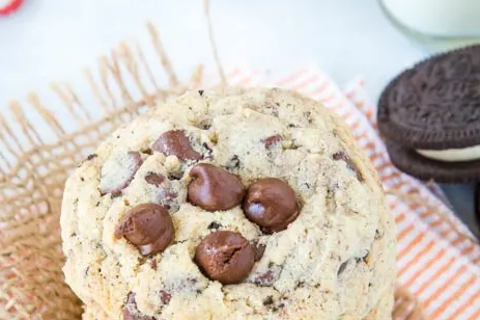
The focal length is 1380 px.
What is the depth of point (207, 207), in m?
0.317
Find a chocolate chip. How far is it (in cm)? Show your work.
Position in the image: (146, 229)
Endpoints: (118, 223), (173, 233)
Apparent size = √((173 - 118)² + (233 - 223)²) = 56 px
Physical size ≈ 1.3 cm
Distance from the camera = focal length · physical size / apparent size = 1380 · 1.3 / 56 = 32.0 cm
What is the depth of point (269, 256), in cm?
31.5
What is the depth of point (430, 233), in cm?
39.2
